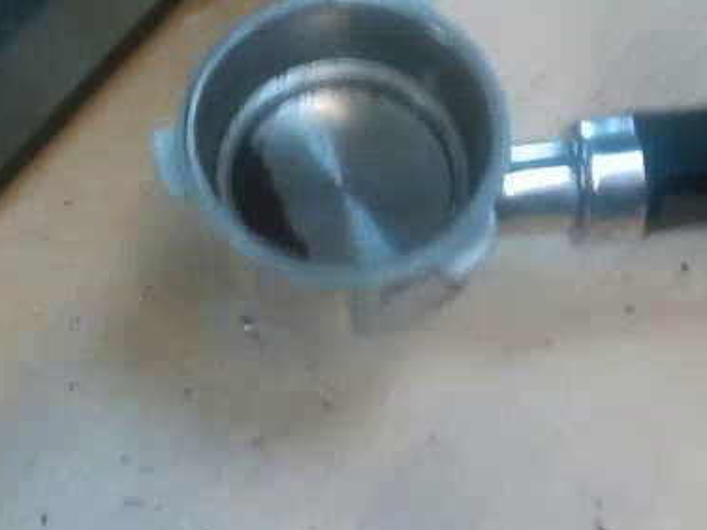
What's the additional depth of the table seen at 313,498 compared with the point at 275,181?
4.3 centimetres
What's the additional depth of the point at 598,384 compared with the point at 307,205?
6.6 centimetres
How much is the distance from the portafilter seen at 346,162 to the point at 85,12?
9.3 centimetres
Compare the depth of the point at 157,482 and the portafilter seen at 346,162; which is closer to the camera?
the portafilter seen at 346,162
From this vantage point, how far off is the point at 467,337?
29.3 centimetres
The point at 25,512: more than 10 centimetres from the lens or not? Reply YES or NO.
YES
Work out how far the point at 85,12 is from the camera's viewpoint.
28.3 centimetres
